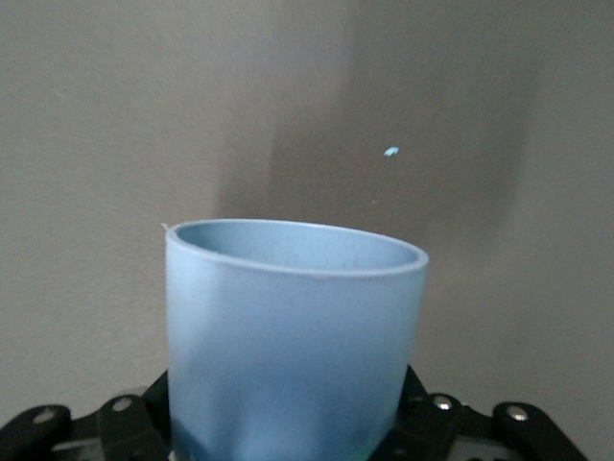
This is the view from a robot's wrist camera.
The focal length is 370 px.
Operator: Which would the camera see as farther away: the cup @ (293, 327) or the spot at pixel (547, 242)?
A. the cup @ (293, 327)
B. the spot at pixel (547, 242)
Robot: B. the spot at pixel (547, 242)
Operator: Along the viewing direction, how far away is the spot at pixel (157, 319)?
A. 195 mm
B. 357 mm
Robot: A. 195 mm
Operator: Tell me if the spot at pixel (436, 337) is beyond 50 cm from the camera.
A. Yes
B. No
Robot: B. No
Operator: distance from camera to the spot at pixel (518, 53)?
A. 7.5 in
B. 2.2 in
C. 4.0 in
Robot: A. 7.5 in
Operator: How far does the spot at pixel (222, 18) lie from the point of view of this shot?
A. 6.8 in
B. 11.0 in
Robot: A. 6.8 in
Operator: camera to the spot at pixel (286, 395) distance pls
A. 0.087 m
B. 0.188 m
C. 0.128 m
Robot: A. 0.087 m
